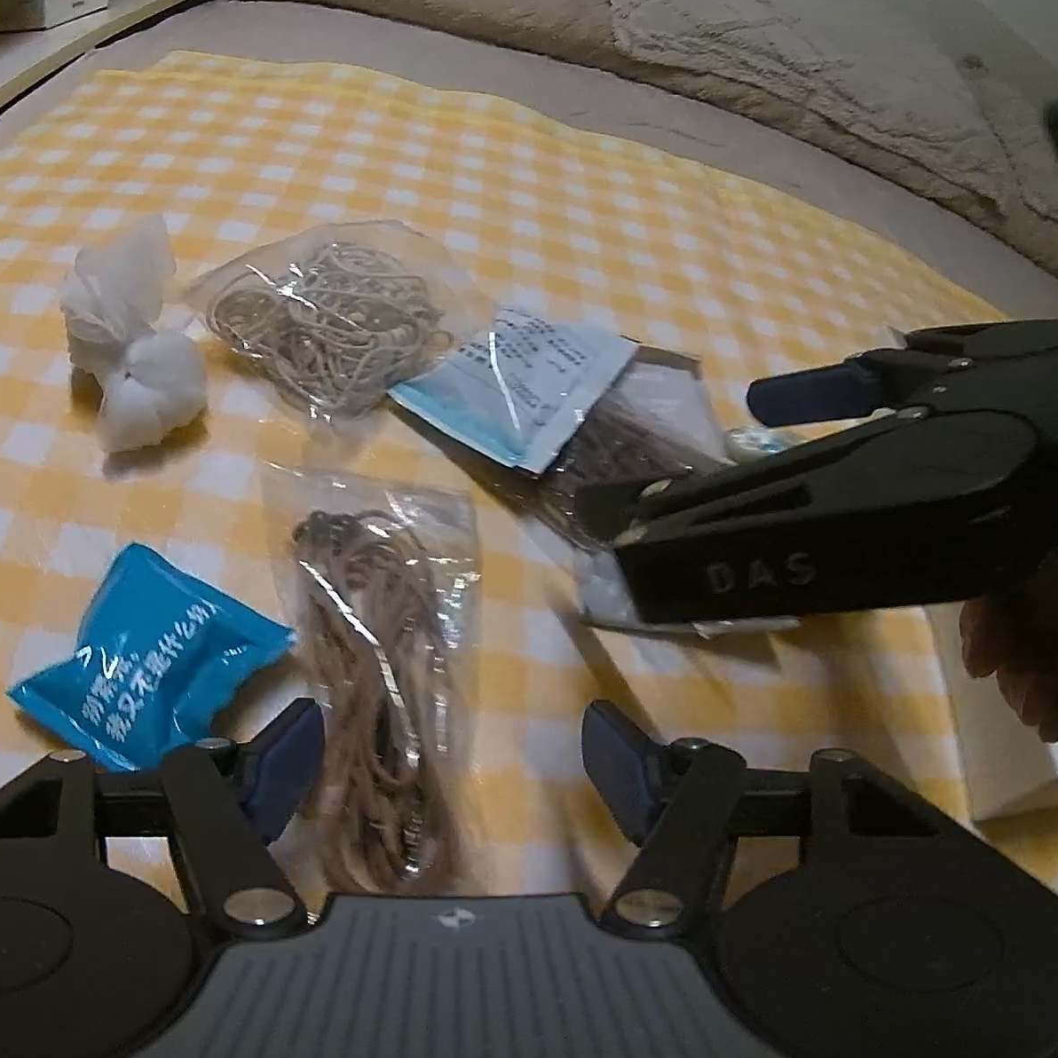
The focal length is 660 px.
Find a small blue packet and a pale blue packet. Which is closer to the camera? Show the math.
Small blue packet: pixel (162, 654), depth ~ 15.9 cm
Pale blue packet: pixel (512, 393), depth ~ 24.9 cm
Comparison: 15.9 < 24.9
Closer to the camera: small blue packet
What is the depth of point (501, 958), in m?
0.054
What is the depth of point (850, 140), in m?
0.656
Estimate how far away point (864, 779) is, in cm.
8.1
